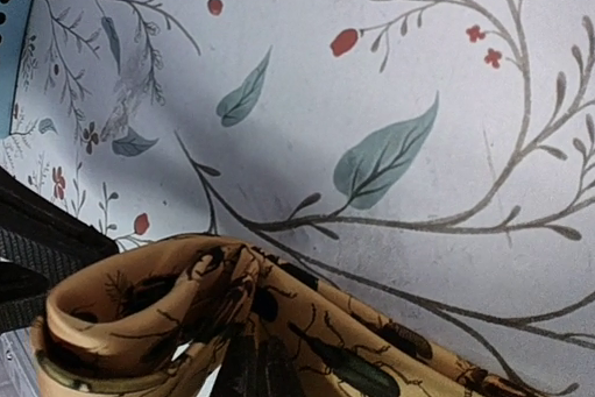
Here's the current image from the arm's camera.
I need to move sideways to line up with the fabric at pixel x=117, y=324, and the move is 2.8 centimetres to the left.
